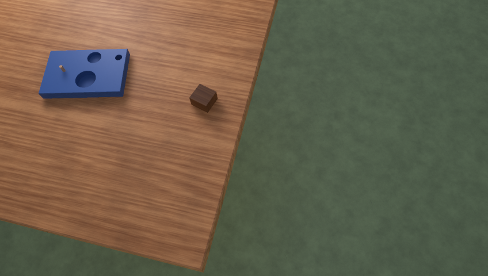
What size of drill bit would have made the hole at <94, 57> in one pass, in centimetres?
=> 2.5 centimeters
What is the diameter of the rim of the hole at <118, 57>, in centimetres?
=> 1.2 centimeters
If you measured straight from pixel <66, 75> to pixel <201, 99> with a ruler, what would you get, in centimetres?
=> 24.4 centimeters
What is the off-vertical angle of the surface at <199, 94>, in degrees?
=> 90 degrees
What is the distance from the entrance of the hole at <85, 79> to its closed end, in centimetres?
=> 1.2 centimeters
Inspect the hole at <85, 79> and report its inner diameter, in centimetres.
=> 3.5 centimeters
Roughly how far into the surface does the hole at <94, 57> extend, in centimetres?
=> 0.8 centimeters
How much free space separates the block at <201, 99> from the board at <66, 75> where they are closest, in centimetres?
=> 12.0 centimeters
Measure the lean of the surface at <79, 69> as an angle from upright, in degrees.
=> 89 degrees
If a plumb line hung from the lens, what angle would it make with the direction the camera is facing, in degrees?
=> 26 degrees
